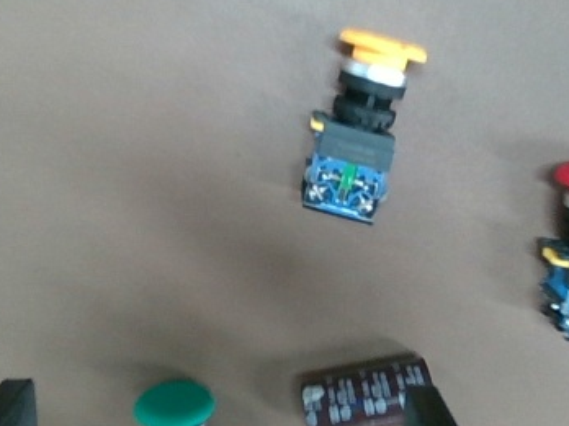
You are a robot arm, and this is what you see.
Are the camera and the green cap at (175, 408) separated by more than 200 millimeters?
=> Yep.
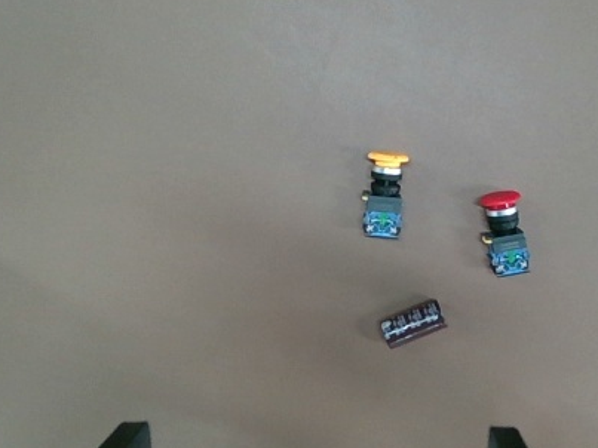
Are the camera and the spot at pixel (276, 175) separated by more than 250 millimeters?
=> Yep.
